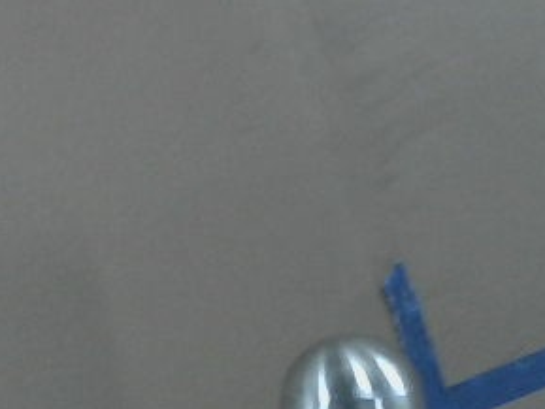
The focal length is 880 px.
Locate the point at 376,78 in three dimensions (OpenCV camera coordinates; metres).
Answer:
(0.035, -0.043, 0.293)

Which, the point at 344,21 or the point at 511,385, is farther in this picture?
the point at 344,21

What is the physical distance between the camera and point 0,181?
28.9 cm

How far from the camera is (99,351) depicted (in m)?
0.28

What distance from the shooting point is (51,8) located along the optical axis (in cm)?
30.1

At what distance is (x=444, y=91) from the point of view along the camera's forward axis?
0.29 meters

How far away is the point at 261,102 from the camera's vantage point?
29.2 cm

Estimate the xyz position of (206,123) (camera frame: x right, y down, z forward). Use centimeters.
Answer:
(-2.2, -2.7, 29.1)

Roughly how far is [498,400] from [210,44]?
0.15 metres

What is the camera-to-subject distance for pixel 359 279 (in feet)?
0.92

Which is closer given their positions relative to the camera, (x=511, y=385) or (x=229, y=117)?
(x=511, y=385)

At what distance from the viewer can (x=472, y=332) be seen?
275 mm

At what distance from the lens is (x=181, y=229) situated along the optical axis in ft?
0.93

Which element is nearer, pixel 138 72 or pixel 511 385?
pixel 511 385

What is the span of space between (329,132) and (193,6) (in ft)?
0.21

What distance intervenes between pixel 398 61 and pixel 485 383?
0.11 meters

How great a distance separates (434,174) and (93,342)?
12.1cm

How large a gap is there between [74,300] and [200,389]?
49mm

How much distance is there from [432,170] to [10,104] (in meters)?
0.14

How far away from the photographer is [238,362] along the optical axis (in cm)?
27.6

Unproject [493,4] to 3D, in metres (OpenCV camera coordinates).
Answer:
(0.076, -0.069, 0.297)
